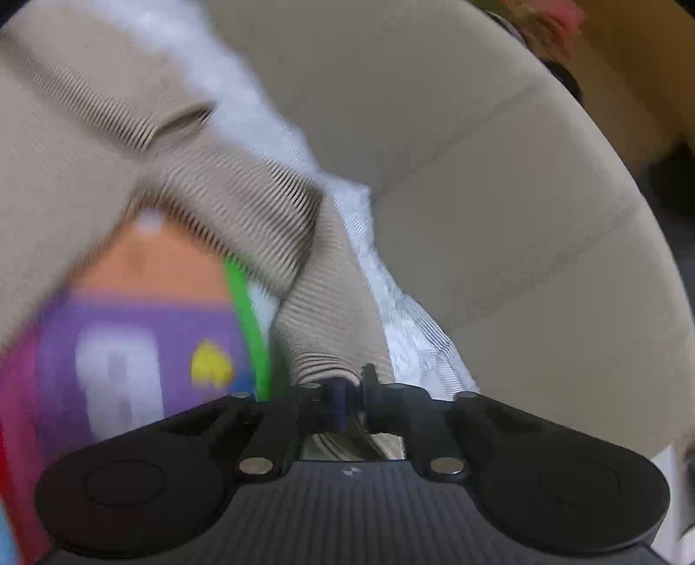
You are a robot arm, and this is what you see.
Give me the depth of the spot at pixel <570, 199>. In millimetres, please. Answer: 268 millimetres
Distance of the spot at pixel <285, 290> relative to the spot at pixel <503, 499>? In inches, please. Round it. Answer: 6 inches
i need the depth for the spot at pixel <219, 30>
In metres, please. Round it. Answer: 0.39 metres
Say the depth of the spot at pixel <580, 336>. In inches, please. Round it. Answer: 11 inches
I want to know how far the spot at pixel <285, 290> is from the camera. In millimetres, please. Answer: 177 millimetres
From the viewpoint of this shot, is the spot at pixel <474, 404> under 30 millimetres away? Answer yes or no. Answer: no
